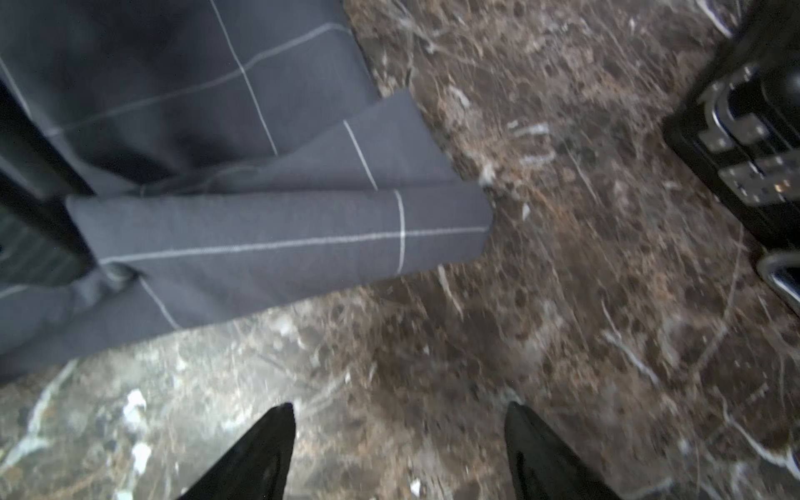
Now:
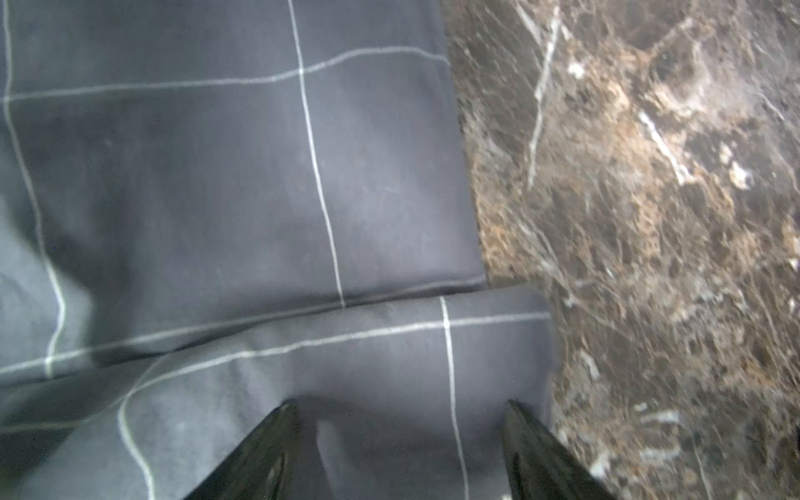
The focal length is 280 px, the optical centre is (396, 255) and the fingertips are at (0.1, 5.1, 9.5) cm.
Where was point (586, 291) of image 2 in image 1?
[443, 39]
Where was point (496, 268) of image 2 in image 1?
[363, 31]
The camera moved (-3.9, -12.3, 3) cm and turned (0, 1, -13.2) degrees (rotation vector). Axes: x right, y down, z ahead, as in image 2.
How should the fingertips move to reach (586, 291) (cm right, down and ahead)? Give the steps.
Match in image 1: (443, 39)
Lens distortion: small, but non-square pixels can throw off triangulation
Depth by eye ≈ 13.2 cm
Right of the camera = (x - centre x) × depth / focal length = (586 - 396) × 13.2 / 280 = 9.0 cm
Down from the camera = (y - centre y) × depth / focal length = (291 - 255) × 13.2 / 280 = 1.7 cm
From the fingertips = (right, down, depth) - fingertips = (9.0, 1.7, 13.2) - (0.1, 5.1, 9.5) = (8.9, -3.4, 3.7) cm
Would closing now pinch that exact spot? no
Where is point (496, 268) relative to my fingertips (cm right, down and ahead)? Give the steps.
Match in image 1: (363, 31)
Lens distortion: small, but non-square pixels can throw off triangulation
Depth by eye ≈ 12.6 cm
Right of the camera = (x - centre x) × depth / focal length = (496 - 396) × 12.6 / 280 = 4.5 cm
Down from the camera = (y - centre y) × depth / focal length = (268 - 255) × 12.6 / 280 = 0.6 cm
From the fingertips = (right, down, depth) - fingertips = (4.5, 0.6, 12.6) - (0.1, 5.1, 9.5) = (4.4, -4.5, 3.1) cm
Would closing now pinch that exact spot? no
